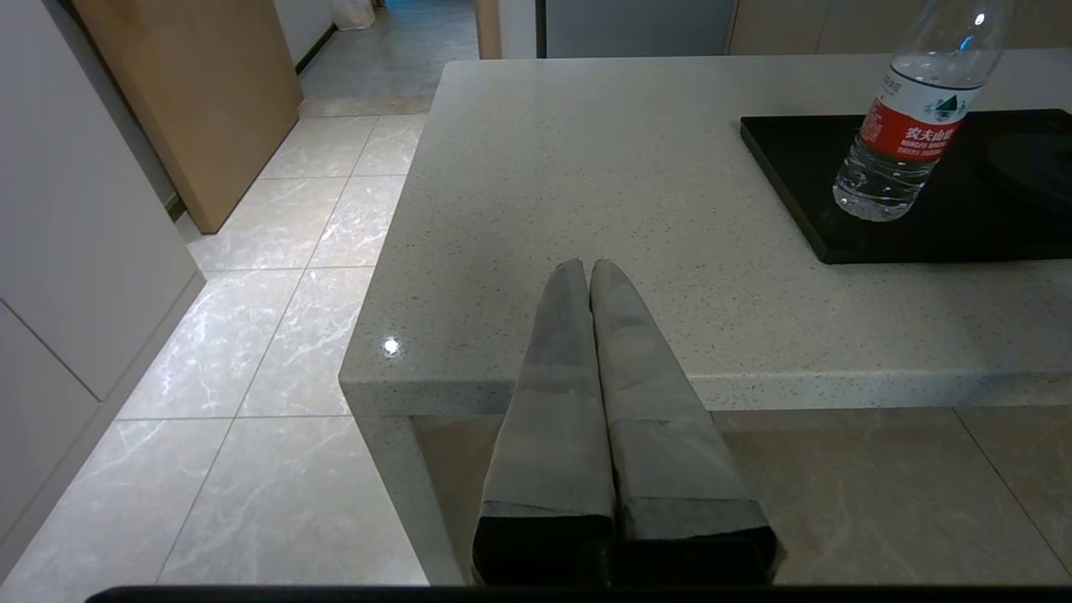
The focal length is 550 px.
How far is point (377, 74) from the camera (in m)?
3.376
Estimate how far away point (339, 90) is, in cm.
320.5
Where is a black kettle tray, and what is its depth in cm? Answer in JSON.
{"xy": [969, 223], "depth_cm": 48.2}
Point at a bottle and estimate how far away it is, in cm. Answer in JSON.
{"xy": [947, 55], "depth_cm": 39.6}
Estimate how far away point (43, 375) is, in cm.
123.1
